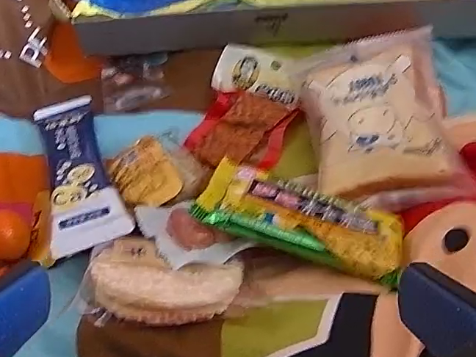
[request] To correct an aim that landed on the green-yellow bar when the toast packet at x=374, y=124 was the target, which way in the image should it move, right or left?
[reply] Right
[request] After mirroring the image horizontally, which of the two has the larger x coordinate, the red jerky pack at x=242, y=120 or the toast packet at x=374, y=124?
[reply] The red jerky pack
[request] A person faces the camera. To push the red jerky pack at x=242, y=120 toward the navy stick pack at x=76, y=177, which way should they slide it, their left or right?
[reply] Right
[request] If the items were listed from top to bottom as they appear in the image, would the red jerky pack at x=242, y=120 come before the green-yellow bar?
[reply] Yes
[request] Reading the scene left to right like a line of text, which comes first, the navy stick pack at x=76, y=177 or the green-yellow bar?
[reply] The navy stick pack
